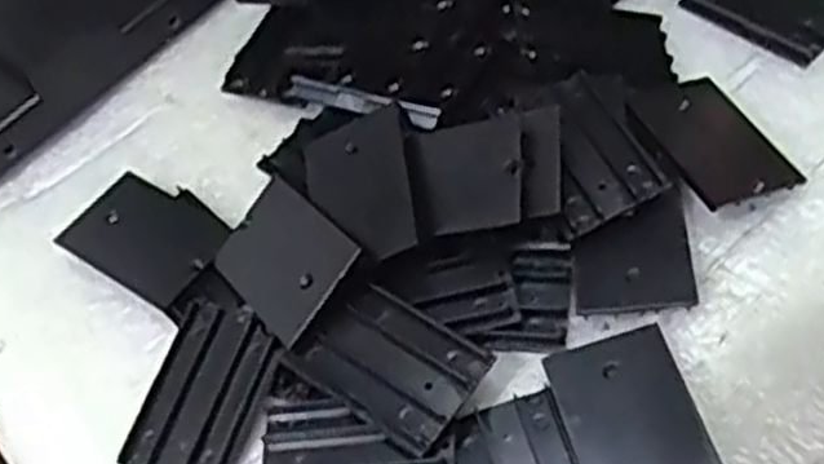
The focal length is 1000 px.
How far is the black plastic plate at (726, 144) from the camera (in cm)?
32.3
